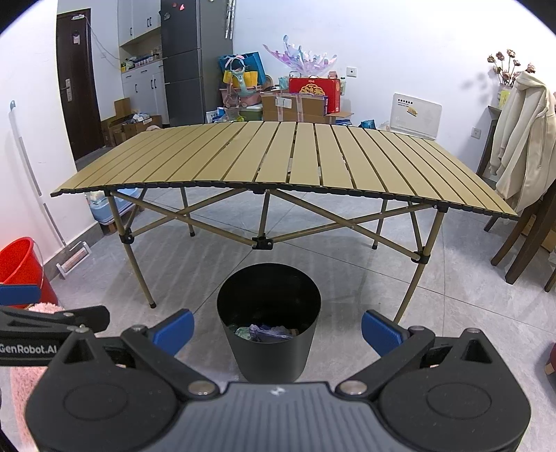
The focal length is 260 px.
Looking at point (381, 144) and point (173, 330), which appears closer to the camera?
point (173, 330)

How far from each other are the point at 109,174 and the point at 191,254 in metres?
0.564

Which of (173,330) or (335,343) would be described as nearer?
(173,330)

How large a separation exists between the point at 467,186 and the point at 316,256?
2.178 ft

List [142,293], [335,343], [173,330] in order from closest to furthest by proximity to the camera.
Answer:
[173,330] < [335,343] < [142,293]

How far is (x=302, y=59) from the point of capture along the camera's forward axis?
1.834 m

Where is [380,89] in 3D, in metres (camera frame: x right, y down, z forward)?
(0.875, -1.394, 1.786)

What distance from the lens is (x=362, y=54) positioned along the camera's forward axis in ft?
5.436

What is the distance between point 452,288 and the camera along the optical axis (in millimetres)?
888

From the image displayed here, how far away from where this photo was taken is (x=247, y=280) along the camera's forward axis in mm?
614

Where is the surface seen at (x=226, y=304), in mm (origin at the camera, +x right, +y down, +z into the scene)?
(-120, 123, 578)

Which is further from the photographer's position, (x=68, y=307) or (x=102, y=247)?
(x=102, y=247)

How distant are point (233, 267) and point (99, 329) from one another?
0.850m

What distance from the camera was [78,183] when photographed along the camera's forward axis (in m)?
0.514

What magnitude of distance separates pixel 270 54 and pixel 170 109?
45.66 inches

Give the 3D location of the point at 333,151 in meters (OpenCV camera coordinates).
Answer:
(0.131, -0.241, 0.587)

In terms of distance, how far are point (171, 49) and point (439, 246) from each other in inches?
108.78

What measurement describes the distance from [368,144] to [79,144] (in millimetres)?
3556

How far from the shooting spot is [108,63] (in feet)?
7.280

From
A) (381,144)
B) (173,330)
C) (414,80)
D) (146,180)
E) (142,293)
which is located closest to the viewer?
(173,330)

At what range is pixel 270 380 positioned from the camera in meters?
0.580

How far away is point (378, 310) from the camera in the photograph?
0.831 m

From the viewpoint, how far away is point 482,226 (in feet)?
4.064
